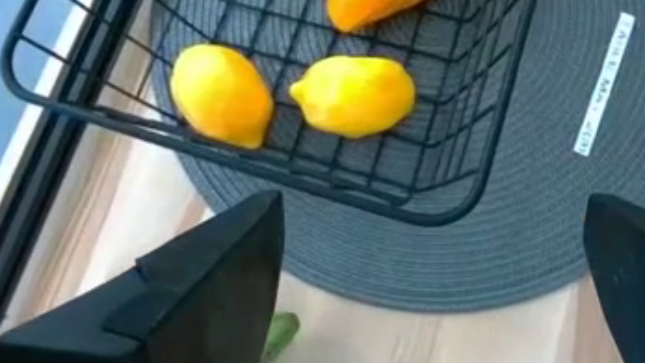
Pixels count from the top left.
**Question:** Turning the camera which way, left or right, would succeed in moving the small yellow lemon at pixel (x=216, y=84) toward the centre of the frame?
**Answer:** left

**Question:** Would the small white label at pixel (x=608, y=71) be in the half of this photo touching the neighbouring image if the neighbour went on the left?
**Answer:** no

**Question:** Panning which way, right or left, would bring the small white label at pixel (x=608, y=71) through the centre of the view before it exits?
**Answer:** right

